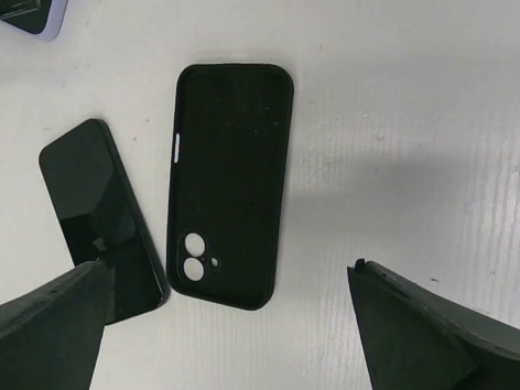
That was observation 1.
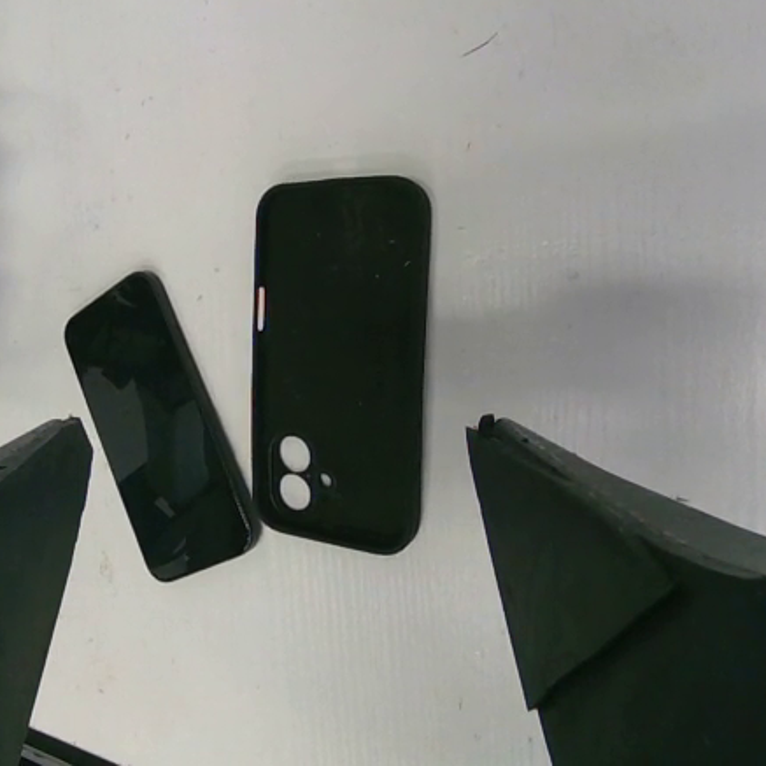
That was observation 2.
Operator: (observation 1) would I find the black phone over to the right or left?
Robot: Left
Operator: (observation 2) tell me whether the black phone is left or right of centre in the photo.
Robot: Left
